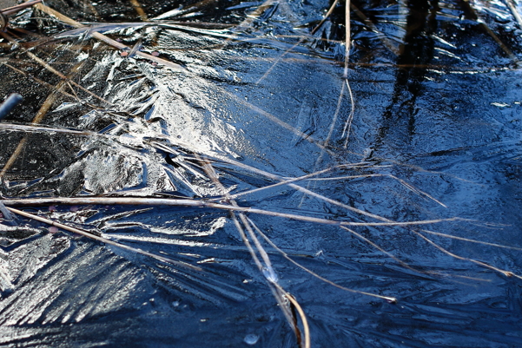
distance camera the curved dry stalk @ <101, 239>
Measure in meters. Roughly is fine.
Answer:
0.53 meters
